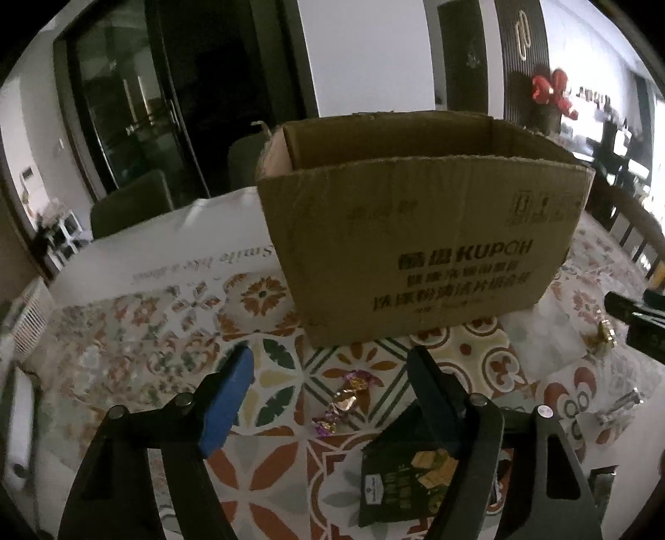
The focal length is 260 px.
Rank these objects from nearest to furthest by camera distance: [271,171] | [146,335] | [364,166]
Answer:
1. [364,166]
2. [271,171]
3. [146,335]

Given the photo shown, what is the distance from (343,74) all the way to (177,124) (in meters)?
0.907

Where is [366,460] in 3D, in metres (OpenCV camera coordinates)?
(0.023, 0.111, 0.129)

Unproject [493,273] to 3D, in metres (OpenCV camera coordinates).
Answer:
(0.115, -0.006, 0.153)

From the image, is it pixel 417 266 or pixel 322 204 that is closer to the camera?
pixel 322 204

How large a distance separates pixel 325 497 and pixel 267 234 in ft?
1.063

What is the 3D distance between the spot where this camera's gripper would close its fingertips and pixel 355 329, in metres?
0.062

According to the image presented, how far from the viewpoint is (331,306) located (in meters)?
0.167

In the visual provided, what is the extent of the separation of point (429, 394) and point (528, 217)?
12.3 centimetres

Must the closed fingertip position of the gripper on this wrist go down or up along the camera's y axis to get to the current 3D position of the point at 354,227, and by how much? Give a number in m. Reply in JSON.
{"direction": "up", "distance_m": 0.062}

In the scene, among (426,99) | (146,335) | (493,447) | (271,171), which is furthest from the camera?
(426,99)

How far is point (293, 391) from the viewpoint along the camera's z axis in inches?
7.28

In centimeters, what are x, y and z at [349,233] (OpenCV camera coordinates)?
(1.0, -2.4, 12.5)

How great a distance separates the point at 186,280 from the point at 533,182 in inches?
14.83

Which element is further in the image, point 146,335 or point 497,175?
point 146,335

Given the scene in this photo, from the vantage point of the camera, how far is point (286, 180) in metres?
0.103

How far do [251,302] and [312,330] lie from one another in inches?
4.08

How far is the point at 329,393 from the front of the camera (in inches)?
7.08

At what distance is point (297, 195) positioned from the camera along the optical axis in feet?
0.356

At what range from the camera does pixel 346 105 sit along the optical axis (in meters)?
0.993

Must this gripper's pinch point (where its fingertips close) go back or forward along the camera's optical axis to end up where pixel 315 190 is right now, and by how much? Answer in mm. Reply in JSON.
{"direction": "back", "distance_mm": 23}

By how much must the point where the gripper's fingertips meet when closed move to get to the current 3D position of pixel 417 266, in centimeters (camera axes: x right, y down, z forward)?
(5.2, -4.4, 1.3)

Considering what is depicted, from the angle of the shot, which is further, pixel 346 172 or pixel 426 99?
pixel 426 99

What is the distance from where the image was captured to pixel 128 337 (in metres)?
0.248

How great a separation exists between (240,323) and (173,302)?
116 mm

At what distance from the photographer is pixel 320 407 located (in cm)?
17.3

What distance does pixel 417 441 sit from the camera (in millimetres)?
128
